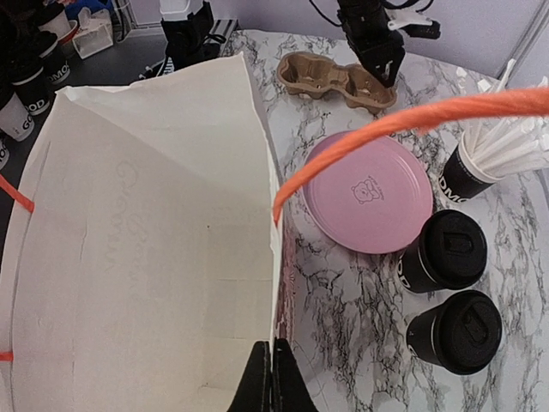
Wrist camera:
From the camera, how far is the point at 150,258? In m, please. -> 0.212 m
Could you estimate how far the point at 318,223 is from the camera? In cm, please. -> 37.2 cm
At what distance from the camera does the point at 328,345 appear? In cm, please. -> 33.3 cm
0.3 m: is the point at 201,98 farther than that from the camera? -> No
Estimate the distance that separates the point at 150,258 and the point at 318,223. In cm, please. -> 22.3 cm
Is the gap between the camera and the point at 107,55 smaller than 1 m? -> Yes
